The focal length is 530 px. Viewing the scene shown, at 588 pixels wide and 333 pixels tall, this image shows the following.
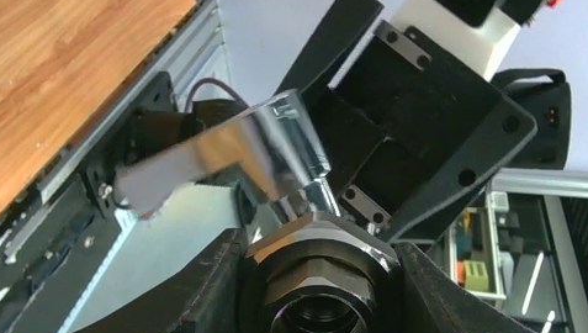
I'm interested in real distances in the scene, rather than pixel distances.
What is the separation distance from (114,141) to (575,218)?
472.0cm

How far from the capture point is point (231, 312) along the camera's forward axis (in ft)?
0.349

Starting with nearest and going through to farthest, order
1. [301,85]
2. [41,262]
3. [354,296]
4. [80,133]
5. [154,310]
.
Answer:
[154,310]
[354,296]
[301,85]
[41,262]
[80,133]

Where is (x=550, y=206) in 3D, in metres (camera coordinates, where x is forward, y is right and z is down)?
(4.730, 2.356, 0.366)

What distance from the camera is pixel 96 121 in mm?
531

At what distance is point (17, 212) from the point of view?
0.434 meters

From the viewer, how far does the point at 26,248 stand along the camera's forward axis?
444 mm

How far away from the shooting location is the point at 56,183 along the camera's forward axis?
476mm

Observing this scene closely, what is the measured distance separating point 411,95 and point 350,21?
0.154ft

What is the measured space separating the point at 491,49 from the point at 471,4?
0.93 inches

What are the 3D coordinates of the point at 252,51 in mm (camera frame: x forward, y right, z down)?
(855, -65, -183)

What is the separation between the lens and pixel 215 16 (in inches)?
32.03

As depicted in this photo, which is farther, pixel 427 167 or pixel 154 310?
pixel 427 167

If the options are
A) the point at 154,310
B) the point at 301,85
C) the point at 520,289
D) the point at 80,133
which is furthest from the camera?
the point at 520,289

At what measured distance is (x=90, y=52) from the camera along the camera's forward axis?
1.685 ft

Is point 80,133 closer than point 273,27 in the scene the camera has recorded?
Yes

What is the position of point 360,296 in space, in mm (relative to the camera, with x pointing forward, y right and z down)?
(111, 14, 27)

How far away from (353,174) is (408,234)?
0.132 ft

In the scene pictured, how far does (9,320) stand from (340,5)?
0.360m

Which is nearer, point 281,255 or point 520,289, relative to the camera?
point 281,255

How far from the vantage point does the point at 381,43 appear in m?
0.269

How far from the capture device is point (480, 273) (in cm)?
450.5
